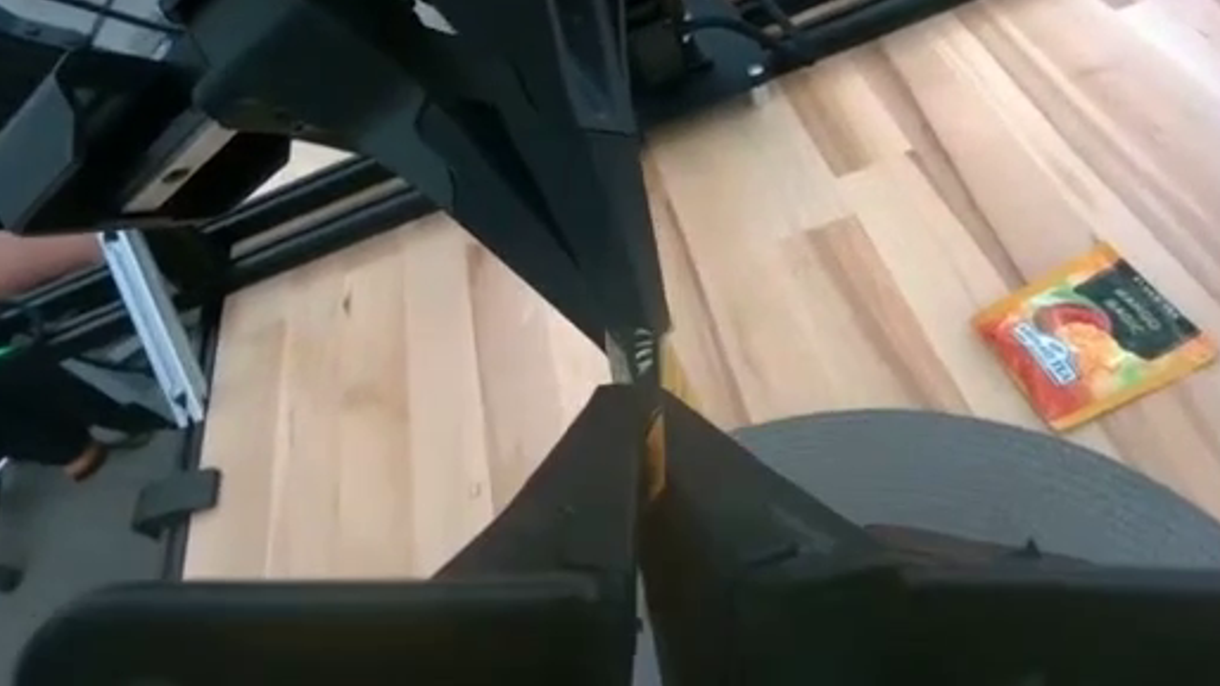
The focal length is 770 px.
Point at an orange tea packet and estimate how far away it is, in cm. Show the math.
Position in the image: (1085, 333)
Edges: (1016, 379), (1164, 298)
Size in the image = √((1164 - 1016)² + (379 - 298)²) = 169 px
Actual size ≈ 7.4 cm
Depth = focal length × actual size / size in the image = 770 × 7.4 / 169 = 33.7 cm
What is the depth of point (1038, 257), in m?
0.372
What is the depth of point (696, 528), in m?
0.073
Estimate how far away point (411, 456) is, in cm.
43.3
